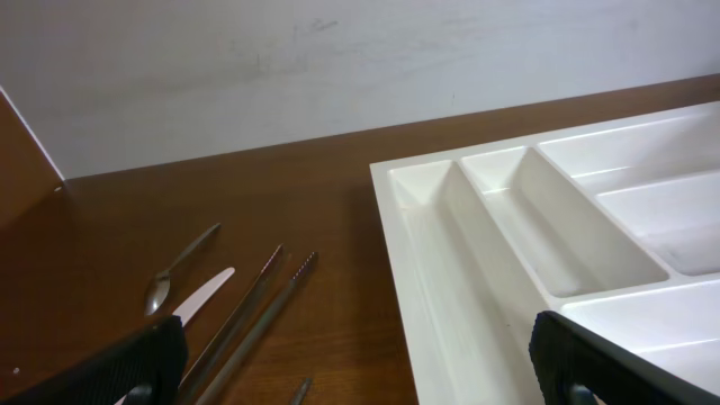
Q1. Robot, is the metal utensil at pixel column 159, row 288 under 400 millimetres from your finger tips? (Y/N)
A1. Y.

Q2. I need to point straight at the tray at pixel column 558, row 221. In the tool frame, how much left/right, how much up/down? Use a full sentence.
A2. The sideways and vertical offset from the gripper's axis to the tray at pixel column 558, row 221 is 191 millimetres right and 98 millimetres down.

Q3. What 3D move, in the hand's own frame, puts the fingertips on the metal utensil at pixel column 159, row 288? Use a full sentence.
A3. In the end effector's own frame, reaching the metal utensil at pixel column 159, row 288 takes a move of 200 millimetres left, 161 millimetres down and 214 millimetres forward.

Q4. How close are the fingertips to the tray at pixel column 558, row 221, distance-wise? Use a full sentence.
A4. The tray at pixel column 558, row 221 is located 321 millimetres from the end effector's fingertips.

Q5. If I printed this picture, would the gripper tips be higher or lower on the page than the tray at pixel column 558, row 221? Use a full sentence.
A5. In the picture, the gripper tips appear lower than the tray at pixel column 558, row 221.

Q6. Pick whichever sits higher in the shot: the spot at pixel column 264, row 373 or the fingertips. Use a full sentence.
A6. In the shot, the fingertips appear higher than the spot at pixel column 264, row 373.

